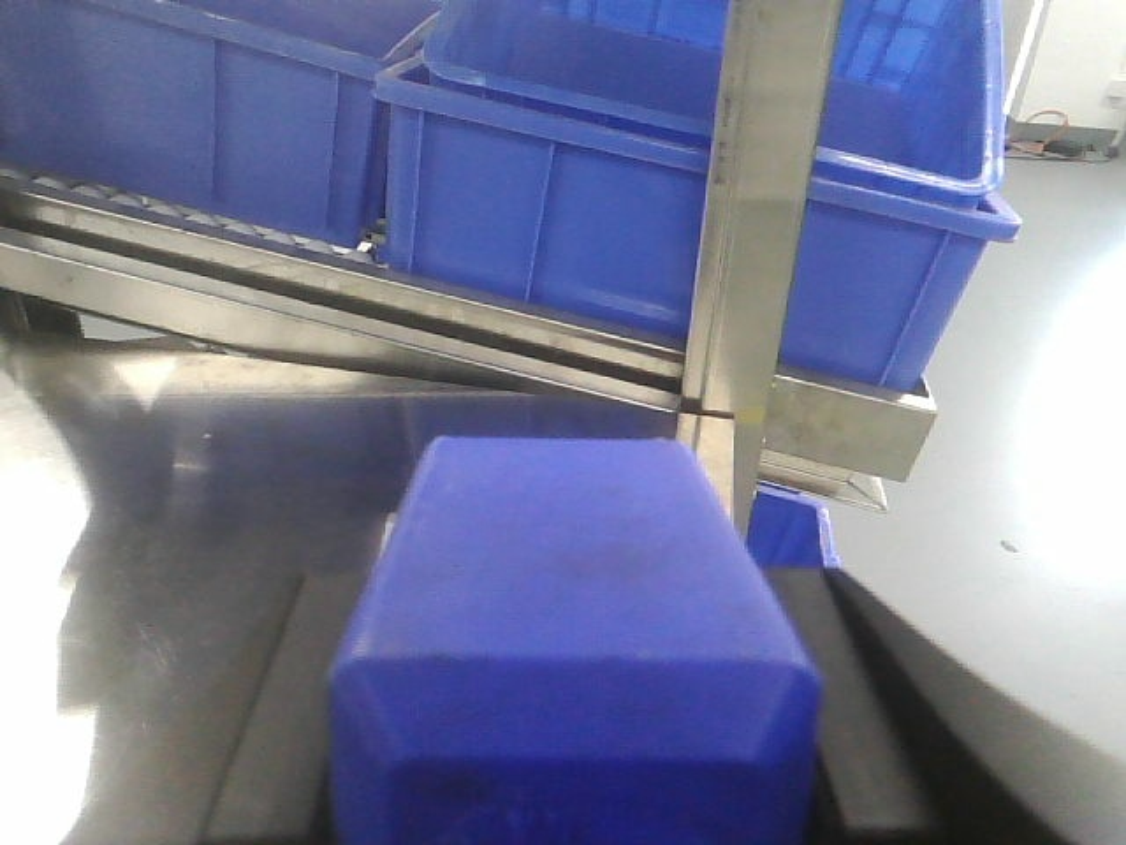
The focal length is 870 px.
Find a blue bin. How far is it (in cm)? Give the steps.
Position in the image: (572, 668)
Endpoints: (343, 641), (797, 641)
Size in the image = 797 − 343 = 454 px
Physical size ≈ 4.0 cm
Depth = focal length × physical size ÷ size in the image = 870 × 4.0 ÷ 454 = 7.7 cm
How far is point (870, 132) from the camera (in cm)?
87.2
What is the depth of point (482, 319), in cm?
68.6
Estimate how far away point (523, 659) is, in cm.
7.5
